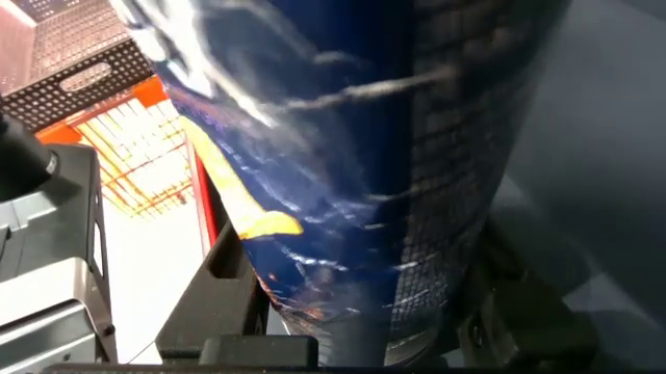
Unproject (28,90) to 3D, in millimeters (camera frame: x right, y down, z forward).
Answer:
(-412, -131, 461)

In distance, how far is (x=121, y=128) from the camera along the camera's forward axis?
55.0 centimetres

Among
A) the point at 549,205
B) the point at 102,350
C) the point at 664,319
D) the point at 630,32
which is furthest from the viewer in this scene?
the point at 102,350

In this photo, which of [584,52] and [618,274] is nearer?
[618,274]

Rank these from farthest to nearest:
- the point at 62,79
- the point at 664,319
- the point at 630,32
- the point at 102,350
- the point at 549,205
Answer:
the point at 62,79 → the point at 102,350 → the point at 630,32 → the point at 549,205 → the point at 664,319

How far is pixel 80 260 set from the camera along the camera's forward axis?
338 millimetres

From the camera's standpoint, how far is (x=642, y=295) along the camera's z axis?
0.135 meters

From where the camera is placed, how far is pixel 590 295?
13.9cm

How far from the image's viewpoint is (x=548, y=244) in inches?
6.11

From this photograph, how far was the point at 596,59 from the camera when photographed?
208 mm

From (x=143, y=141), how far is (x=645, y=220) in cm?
64.1

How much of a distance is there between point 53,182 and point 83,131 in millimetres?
169

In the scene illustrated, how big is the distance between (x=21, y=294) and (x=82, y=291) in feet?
0.161

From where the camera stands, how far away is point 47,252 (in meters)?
0.343

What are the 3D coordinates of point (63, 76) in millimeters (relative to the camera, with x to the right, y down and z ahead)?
(-372, -155, 471)

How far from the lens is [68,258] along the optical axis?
0.339 metres

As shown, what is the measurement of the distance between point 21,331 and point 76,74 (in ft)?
1.151

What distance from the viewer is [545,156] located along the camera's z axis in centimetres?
18.1

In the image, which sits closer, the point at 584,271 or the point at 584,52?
the point at 584,271

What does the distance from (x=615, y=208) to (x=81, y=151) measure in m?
0.538

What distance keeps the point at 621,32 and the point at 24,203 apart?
0.558m

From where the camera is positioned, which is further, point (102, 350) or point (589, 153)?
point (102, 350)

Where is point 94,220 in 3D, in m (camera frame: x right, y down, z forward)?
(-0.269, 0.039, 0.385)
